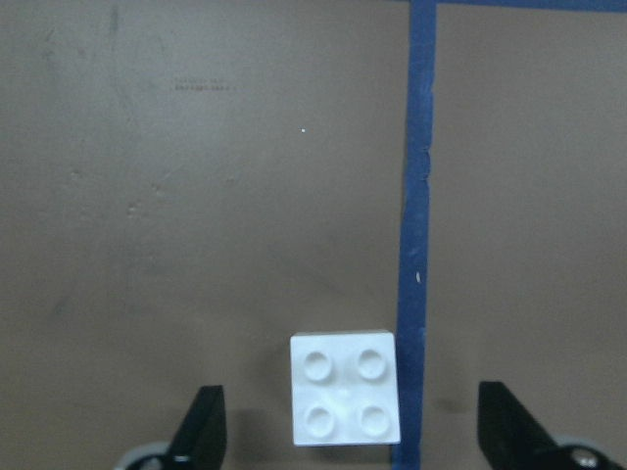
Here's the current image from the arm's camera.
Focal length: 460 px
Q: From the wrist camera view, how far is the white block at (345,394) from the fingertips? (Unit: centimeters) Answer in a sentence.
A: From the fingertips, the distance to the white block at (345,394) comes to 2.8 cm.
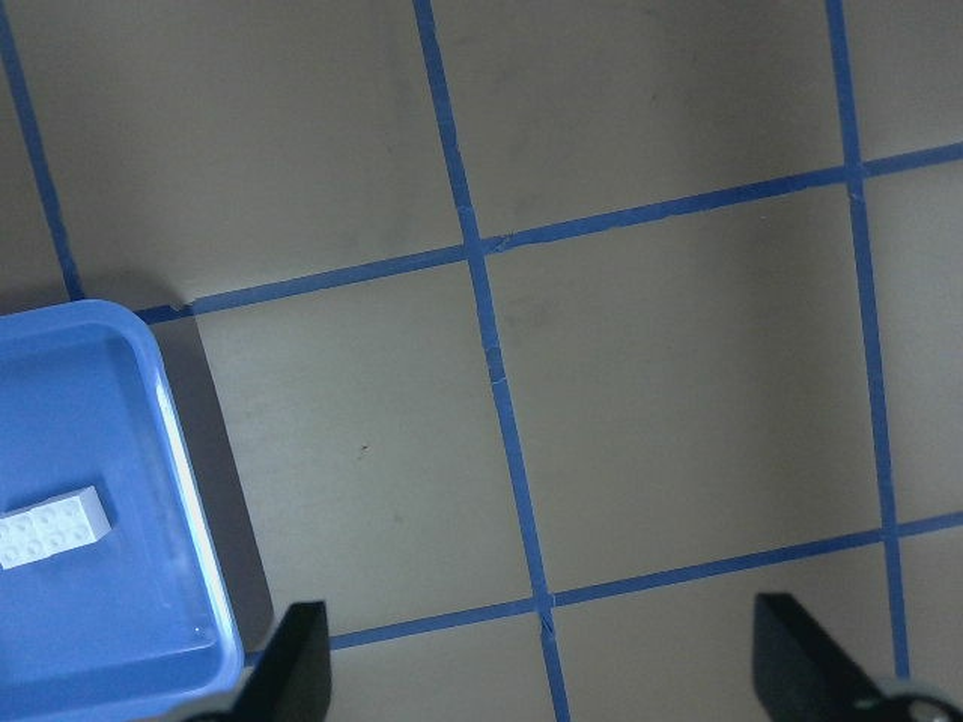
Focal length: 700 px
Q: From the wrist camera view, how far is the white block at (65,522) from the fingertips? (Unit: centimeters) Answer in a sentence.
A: From the fingertips, the distance to the white block at (65,522) comes to 38.5 cm.
